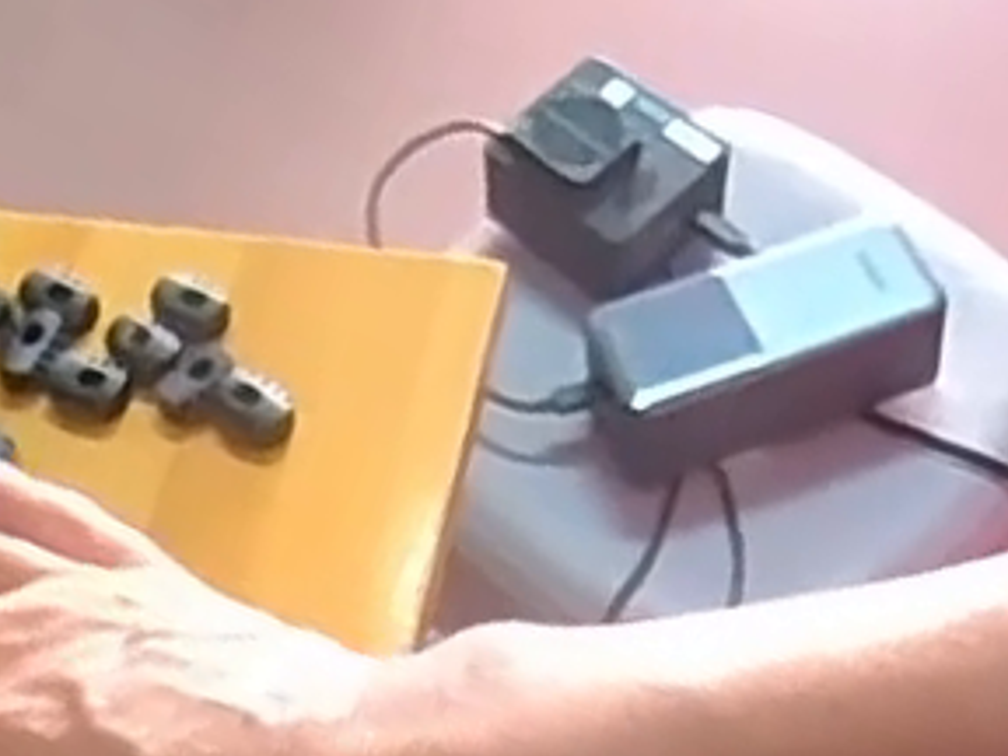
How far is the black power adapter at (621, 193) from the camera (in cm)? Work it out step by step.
Endpoints: (521, 111), (685, 248)
Physical span ≈ 8.8 cm
Span in pixels = √((685 - 521)² + (248 - 111)²) = 214 px
Focal length ≈ 2000 px
Distance from the camera = focal length × physical span / span in pixels = 2000 × 8.8 / 214 = 82.2 cm
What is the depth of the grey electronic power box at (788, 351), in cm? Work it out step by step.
Endpoints: (593, 409), (942, 288)
Physical span ≈ 14.2 cm
Span in pixels = √((942 - 593)² + (409 - 288)²) = 369 px
Distance from the camera = focal length × physical span / span in pixels = 2000 × 14.2 / 369 = 77.0 cm
